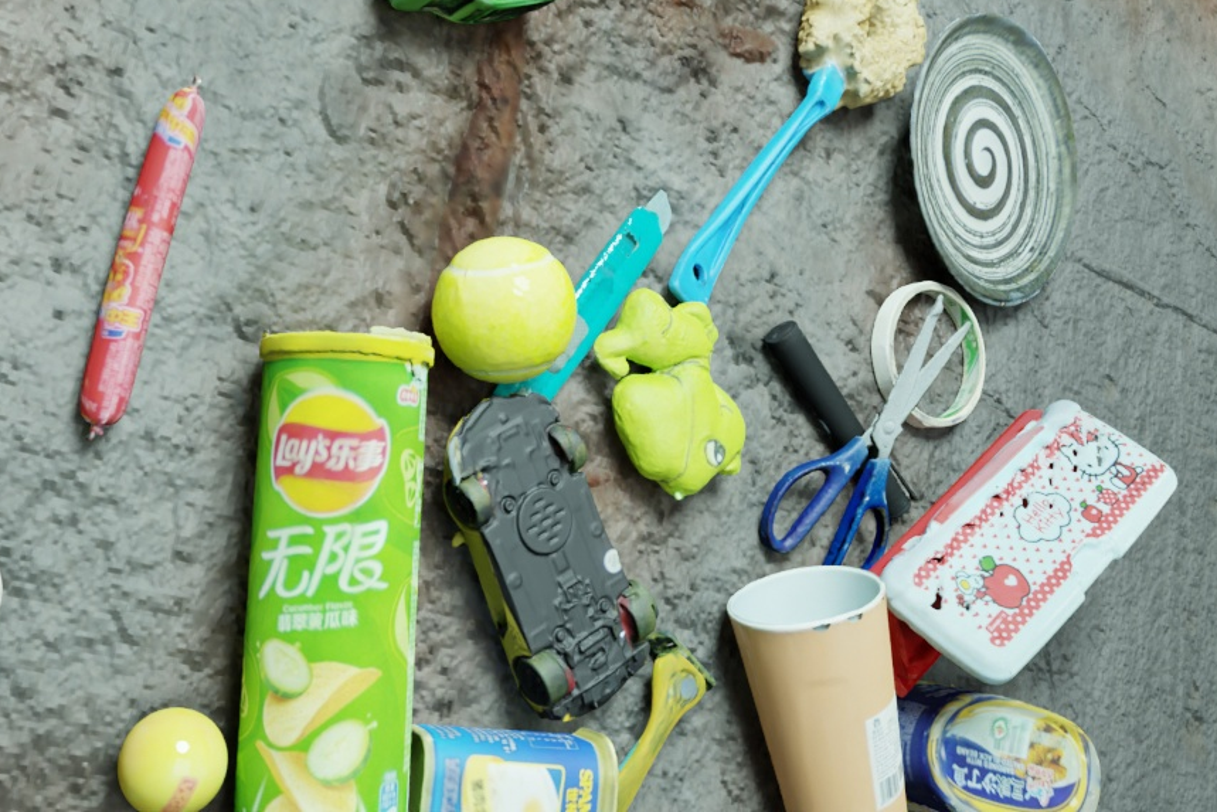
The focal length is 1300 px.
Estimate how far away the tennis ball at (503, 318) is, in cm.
57.9
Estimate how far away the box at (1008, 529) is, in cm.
71.2
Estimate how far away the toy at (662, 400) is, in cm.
64.5
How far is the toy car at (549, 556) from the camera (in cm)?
58.9
